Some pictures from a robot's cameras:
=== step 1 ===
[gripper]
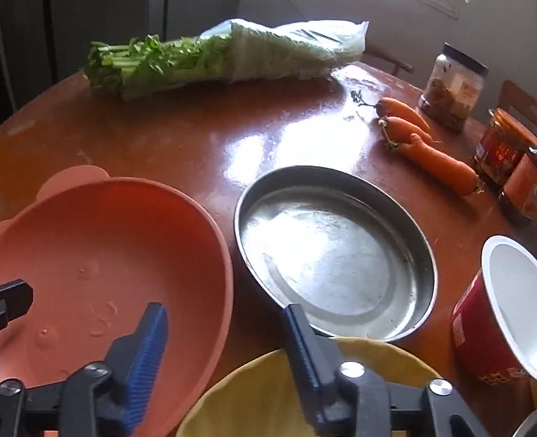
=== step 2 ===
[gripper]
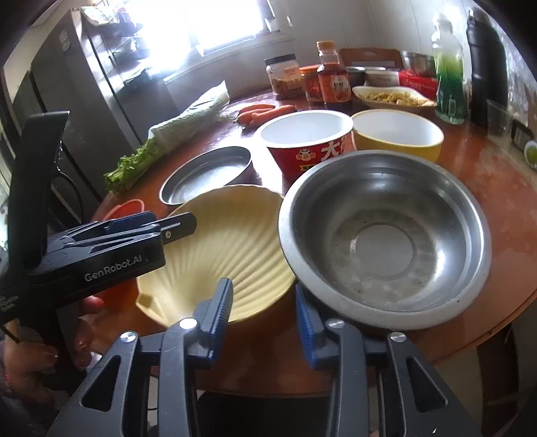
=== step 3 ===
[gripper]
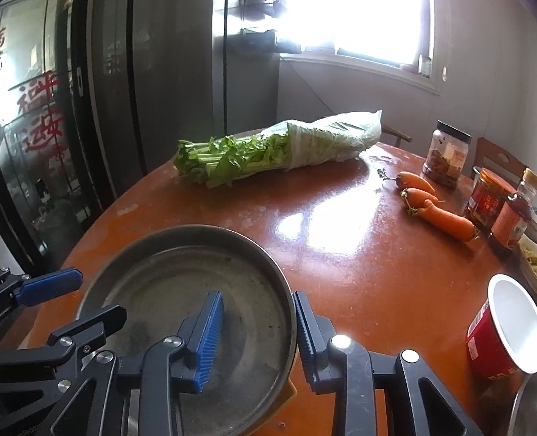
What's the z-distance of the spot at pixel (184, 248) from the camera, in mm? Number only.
157
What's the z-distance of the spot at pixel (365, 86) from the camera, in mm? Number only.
1065
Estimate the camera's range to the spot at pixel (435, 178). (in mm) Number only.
435
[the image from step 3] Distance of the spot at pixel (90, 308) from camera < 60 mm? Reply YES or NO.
NO
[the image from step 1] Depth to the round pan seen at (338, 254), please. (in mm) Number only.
200
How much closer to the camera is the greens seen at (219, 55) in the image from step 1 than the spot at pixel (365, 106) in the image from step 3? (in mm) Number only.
825
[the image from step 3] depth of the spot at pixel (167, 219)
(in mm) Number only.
255
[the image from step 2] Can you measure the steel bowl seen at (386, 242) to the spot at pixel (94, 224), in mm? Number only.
247
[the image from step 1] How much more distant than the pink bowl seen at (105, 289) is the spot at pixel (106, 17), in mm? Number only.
534
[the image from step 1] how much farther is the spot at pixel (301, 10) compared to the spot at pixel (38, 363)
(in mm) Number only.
990
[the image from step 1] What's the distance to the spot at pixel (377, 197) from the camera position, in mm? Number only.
226
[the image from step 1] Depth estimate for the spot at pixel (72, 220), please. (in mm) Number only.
150
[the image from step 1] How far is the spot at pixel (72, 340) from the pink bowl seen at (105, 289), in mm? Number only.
33
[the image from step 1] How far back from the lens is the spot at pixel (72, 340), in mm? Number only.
118
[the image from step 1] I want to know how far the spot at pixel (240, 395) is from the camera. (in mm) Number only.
107
